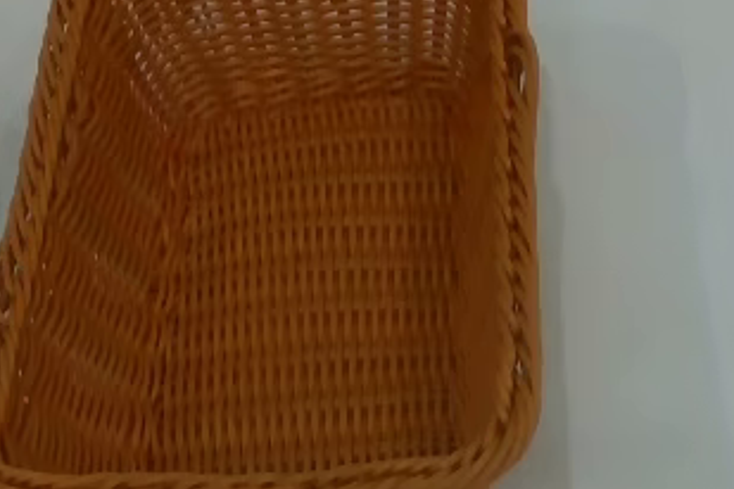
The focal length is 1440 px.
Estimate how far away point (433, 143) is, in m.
0.605
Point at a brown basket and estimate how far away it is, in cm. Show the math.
Pixel: (257, 309)
Opposite edges: (17, 190), (534, 230)
Apparent size = sqrt((534 - 17)^2 + (230 - 190)^2) = 519 px
Actual size ≈ 18.7 cm
Distance = focal length * actual size / apparent size = 1440 * 18.7 / 519 = 51.9 cm
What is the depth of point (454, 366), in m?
0.548
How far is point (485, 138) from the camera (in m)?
0.534
